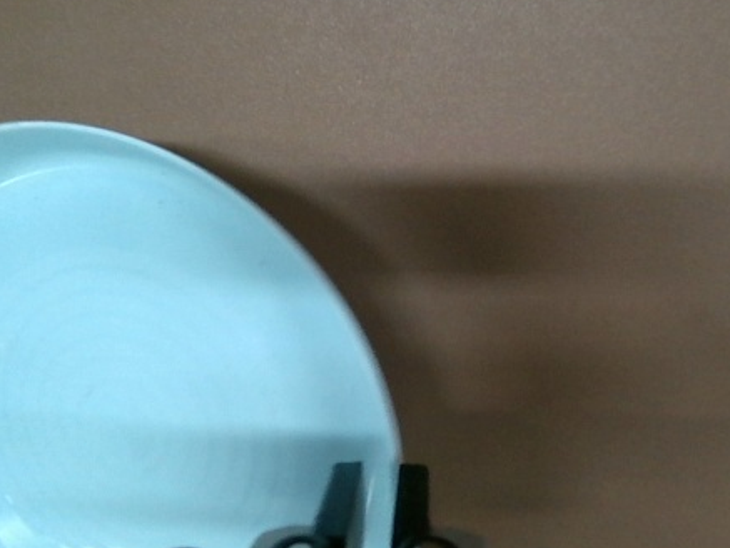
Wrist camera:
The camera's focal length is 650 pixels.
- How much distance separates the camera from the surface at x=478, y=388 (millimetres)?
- 199 mm
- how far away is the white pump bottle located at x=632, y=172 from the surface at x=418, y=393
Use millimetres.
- not in this picture
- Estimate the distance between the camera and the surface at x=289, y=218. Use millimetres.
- 197 mm
